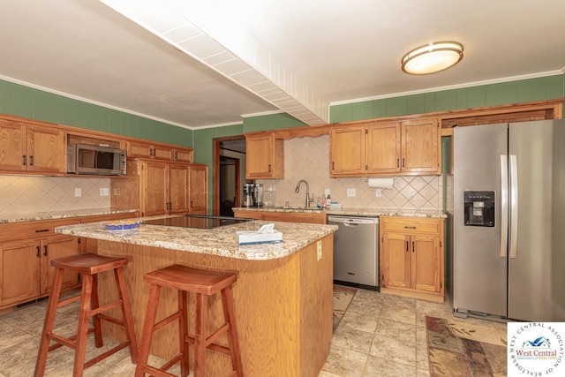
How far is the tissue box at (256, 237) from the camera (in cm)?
144.8
